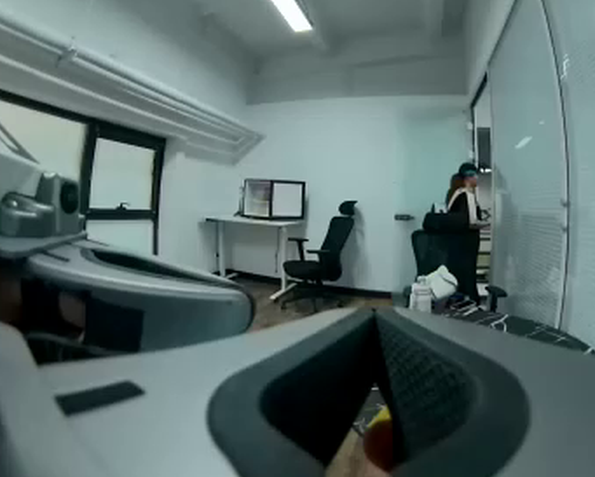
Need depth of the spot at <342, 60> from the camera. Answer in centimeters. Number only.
302.6
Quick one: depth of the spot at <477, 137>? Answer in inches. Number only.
90.8
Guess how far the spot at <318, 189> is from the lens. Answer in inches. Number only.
131.0
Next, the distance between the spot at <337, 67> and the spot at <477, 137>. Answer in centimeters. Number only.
211.0
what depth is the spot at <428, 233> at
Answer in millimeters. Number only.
1854
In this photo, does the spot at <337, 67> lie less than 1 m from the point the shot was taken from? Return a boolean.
False
